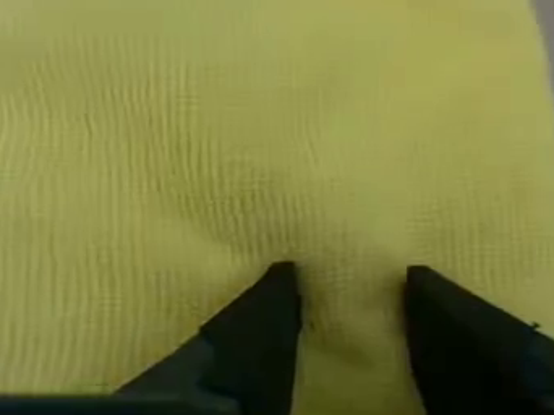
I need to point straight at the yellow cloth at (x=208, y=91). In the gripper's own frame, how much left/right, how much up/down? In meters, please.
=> Left by 0.033 meters, up by 0.038 meters
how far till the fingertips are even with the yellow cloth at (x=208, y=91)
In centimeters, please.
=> 2.7 centimeters
